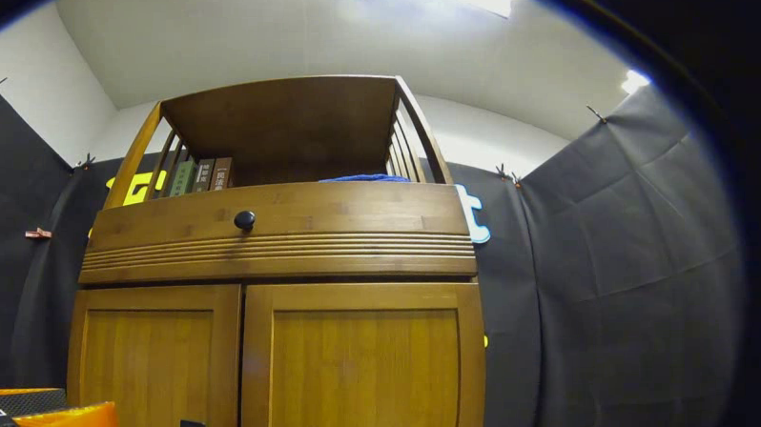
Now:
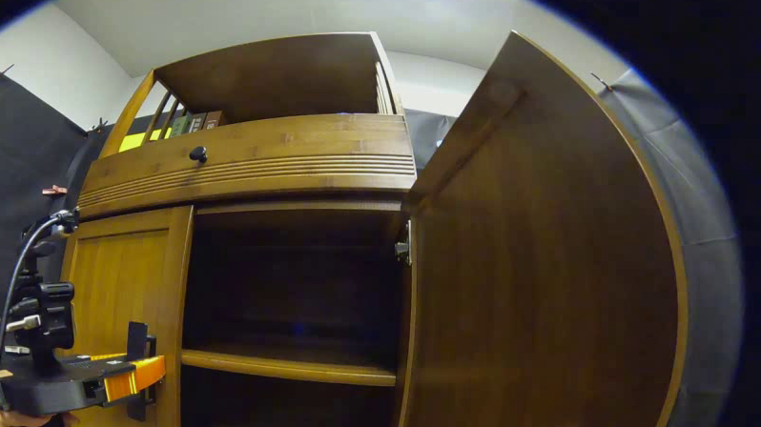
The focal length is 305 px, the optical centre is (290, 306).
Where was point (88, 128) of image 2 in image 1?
[74, 163]
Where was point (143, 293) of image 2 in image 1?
[185, 386]
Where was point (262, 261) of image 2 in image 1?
hidden
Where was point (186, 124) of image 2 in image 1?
[192, 171]
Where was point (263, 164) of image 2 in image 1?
[323, 239]
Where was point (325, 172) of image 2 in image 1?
[391, 254]
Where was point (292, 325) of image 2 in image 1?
hidden
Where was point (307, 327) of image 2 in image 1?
hidden
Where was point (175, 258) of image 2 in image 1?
[227, 347]
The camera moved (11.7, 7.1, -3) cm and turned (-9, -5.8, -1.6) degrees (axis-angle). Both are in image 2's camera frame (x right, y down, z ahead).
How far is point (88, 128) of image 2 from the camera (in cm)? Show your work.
In image 1: (74, 163)
Lens distortion: too large to triangulate
Estimated depth ≈ 100.0 cm
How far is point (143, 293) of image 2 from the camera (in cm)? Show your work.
In image 1: (185, 386)
Lens distortion: too large to triangulate
Estimated depth ≈ 40.0 cm
